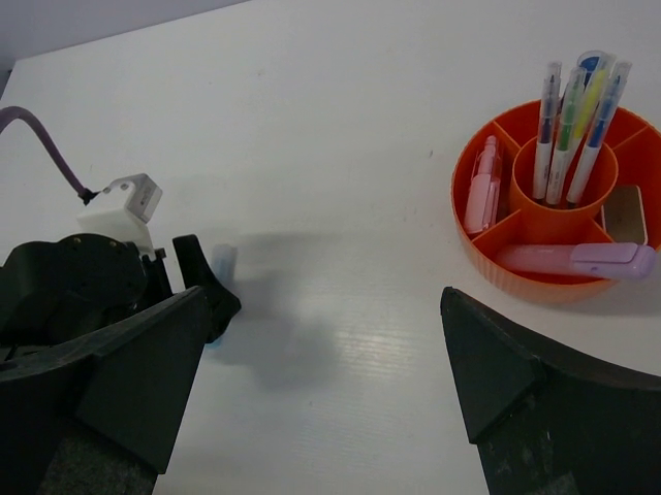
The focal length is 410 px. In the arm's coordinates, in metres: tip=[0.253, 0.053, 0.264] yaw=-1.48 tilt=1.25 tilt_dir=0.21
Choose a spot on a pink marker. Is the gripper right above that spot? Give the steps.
Pink marker: pixel (618, 260)
Spot straight below the gripper: (427, 355)
Offset right in the picture: about 0.134 m
Offset up in the picture: about 0.041 m
Picture right, in the arm's axes = (cos(yaw), sin(yaw)) = (cos(-1.48), sin(-1.48)) = (0.091, -0.996)
Picture up, in the arm's axes = (-sin(yaw), cos(yaw)) = (0.996, 0.091)
Move = offset right * picture right + offset up * picture up = 0.134 * (0.091, -0.996) + 0.041 * (0.996, 0.091) = (0.053, -0.130) m
Target = tip + move = (0.253, 0.053) + (0.053, -0.130) = (0.306, -0.077) m
Distance to move = sqrt(0.053^2 + (-0.130)^2) = 0.140 m
Lined up (within 0.02 m)? 0.140 >= 0.02, so no
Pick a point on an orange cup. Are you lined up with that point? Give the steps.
Orange cup: pixel (630, 154)
Spot straight below the gripper: (427, 355)
Offset right in the picture: about 0.170 m
Offset up in the picture: about 0.132 m
Picture right, in the arm's axes = (cos(yaw), sin(yaw)) = (cos(-1.48), sin(-1.48)) = (0.091, -0.996)
Picture up, in the arm's axes = (-sin(yaw), cos(yaw)) = (0.996, 0.091)
Move = offset right * picture right + offset up * picture up = 0.170 * (0.091, -0.996) + 0.132 * (0.996, 0.091) = (0.147, -0.157) m
Target = tip + move = (0.253, 0.053) + (0.147, -0.157) = (0.400, -0.104) m
Distance to move = sqrt(0.147^2 + (-0.157)^2) = 0.215 m
Lined up (within 0.02 m)? 0.215 >= 0.02, so no
